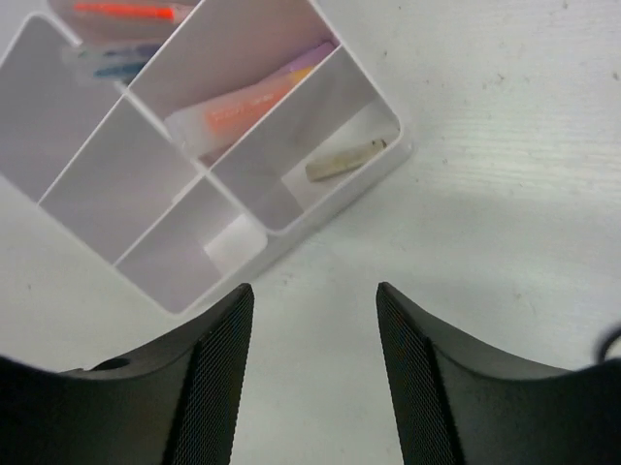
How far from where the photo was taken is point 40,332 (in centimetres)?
40.7

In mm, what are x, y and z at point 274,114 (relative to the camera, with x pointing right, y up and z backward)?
(-22, 62, -190)

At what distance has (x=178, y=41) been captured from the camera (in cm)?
17.8

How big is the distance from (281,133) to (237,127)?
0.031 m

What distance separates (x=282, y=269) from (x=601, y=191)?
0.703 feet

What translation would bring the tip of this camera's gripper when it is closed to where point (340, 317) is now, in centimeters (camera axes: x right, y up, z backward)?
(1.8, -4.1, -13.6)

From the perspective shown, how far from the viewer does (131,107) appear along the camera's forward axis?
196mm

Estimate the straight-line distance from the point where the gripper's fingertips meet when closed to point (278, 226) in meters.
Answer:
0.083

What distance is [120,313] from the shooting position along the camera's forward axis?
1.190ft

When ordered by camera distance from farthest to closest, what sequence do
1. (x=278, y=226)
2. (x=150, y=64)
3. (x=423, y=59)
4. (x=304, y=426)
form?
1. (x=304, y=426)
2. (x=423, y=59)
3. (x=278, y=226)
4. (x=150, y=64)

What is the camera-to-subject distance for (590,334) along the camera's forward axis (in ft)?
0.755

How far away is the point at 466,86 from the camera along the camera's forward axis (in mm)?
239

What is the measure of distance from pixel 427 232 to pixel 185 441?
0.212m

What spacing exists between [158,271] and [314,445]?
0.606ft

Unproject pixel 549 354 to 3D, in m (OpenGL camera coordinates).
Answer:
(0.147, -0.073, -0.239)

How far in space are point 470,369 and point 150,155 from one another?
0.781ft

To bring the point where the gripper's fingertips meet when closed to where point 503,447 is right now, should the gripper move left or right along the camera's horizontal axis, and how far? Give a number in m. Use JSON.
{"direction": "right", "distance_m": 0.029}

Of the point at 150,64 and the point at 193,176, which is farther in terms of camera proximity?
the point at 193,176

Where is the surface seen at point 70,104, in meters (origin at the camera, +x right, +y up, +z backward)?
(-0.150, 0.081, -0.228)

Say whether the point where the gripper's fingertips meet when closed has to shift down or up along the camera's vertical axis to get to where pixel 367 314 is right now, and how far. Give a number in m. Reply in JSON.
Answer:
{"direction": "down", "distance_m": 0.037}

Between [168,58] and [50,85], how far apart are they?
82 millimetres

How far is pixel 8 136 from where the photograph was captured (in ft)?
0.723

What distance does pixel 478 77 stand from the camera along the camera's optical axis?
23.6cm

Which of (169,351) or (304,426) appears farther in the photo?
(304,426)

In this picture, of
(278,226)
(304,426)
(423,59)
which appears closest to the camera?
(278,226)

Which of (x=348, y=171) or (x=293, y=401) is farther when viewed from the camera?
(x=293, y=401)

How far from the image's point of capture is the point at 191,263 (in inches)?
11.40
